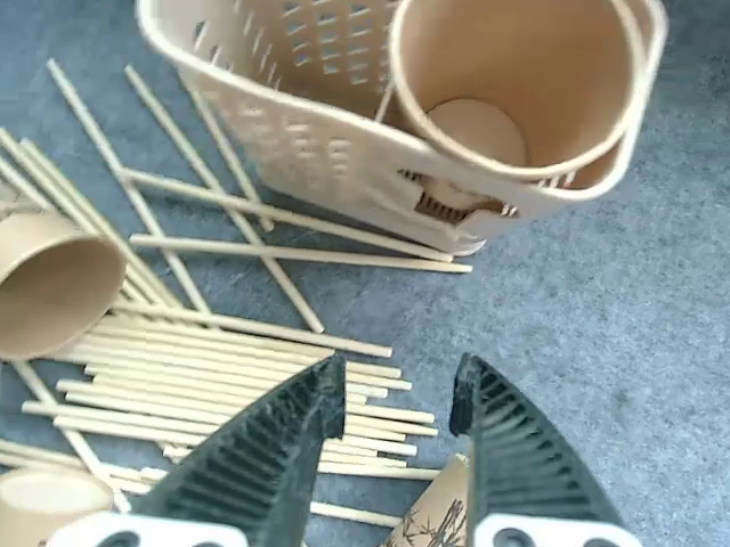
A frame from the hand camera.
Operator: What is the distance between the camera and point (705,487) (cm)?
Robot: 30.3 centimeters
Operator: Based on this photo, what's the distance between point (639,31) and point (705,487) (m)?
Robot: 0.271 meters
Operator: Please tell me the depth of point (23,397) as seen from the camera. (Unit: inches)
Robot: 11.2 inches
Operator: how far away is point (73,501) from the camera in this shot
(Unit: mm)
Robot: 243 millimeters
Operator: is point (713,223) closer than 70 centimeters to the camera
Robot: Yes
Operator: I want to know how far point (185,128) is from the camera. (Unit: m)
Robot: 0.305 meters
